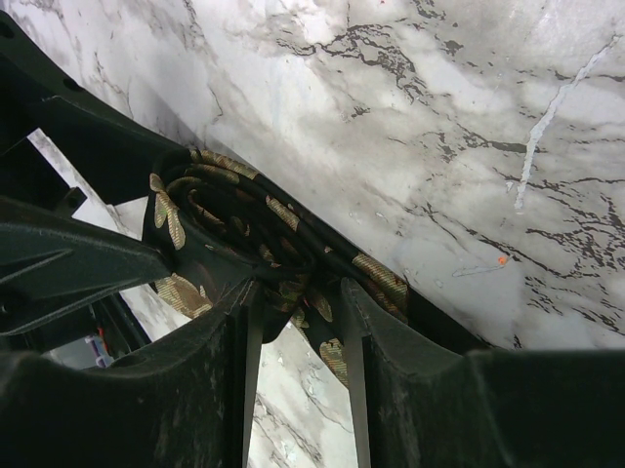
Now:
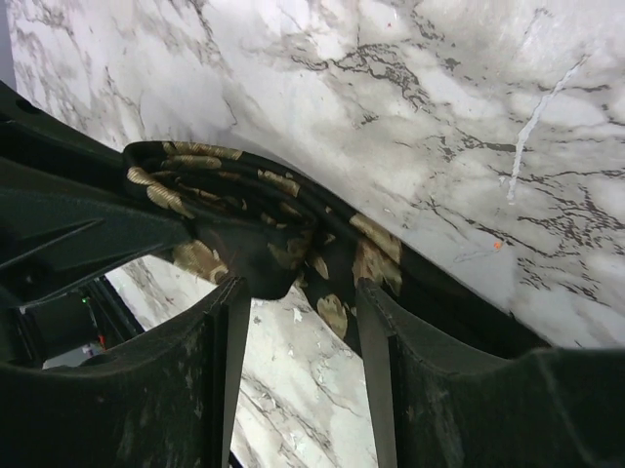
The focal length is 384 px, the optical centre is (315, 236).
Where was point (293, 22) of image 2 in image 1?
[278, 1]
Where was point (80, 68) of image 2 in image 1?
[71, 54]
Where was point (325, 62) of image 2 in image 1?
[313, 47]
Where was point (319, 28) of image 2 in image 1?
[306, 7]
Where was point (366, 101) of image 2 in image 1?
[357, 91]
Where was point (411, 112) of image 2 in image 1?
[406, 104]
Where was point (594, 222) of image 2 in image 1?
[618, 240]
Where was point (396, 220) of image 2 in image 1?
[390, 227]
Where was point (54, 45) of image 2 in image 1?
[46, 29]
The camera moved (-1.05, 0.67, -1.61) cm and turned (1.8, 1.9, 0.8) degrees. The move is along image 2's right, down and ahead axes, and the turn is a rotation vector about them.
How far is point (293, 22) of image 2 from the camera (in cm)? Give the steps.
Same point in image 1: (278, 1)
Lens distortion: small
With the camera's turn undone = (278, 1) rotated by (-1.8, -1.9, -0.8) degrees = (263, 17)
Disparity in x = 263 - 293 = -30 px
Pixels from centre = 263 - 315 = -52 px
Depth = (focal length * move right - pixels from centre * move ahead) / disparity = (384 * (-1.05) - (-52) * (-1.61)) / (-30) = (-403.2 - 83.72) / (-30) = -486.92 / (-30) = 16.2 cm
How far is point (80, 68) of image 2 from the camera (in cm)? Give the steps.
Same point in image 1: (71, 54)
Lens distortion: small
With the camera's turn undone = (71, 54) rotated by (-1.8, -1.9, -0.8) degrees = (54, 68)
Disparity in x = 54 - 80 = -26 px
Pixels from centre = 54 - 315 = -261 px
Depth = (focal length * move right - pixels from centre * move ahead) / disparity = (384 * (-1.05) - (-261) * (-1.61)) / (-26) = (-403.2 - 420.21) / (-26) = -823.41 / (-26) = 31.7 cm
